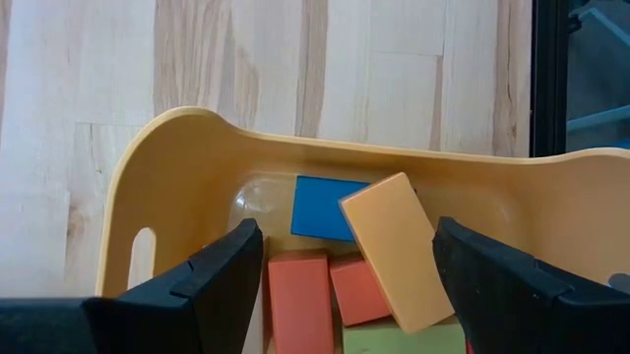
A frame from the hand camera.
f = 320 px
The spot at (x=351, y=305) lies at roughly 6.5 in from the camera.
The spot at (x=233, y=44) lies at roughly 7.7 in from the camera.
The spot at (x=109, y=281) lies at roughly 4.5 in from the camera.
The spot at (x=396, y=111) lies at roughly 7.8 in from the camera.
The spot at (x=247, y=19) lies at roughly 7.7 in from the camera.
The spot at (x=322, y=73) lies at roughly 7.7 in from the camera.
